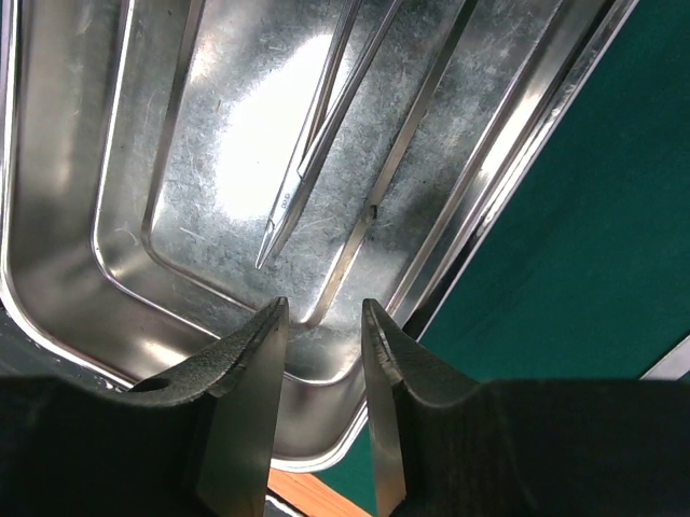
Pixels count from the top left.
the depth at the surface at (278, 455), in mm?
About 160 mm

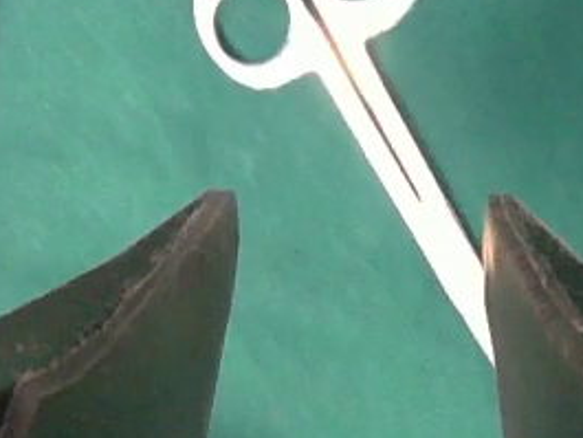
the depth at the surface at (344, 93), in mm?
About 194 mm

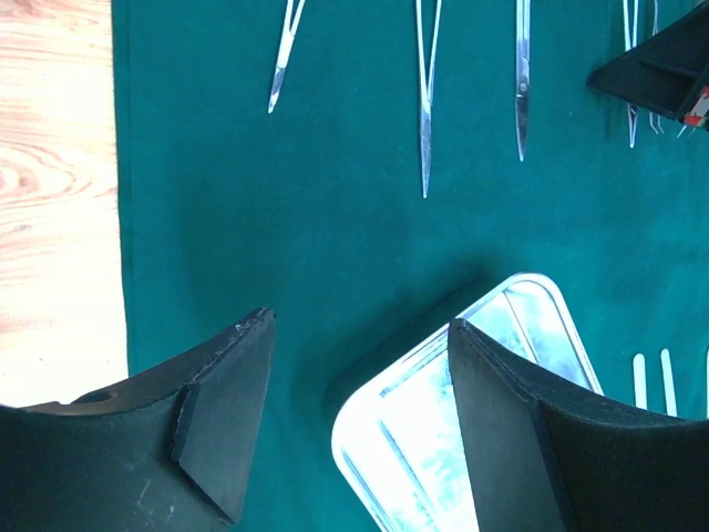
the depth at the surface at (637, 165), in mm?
About 329 mm

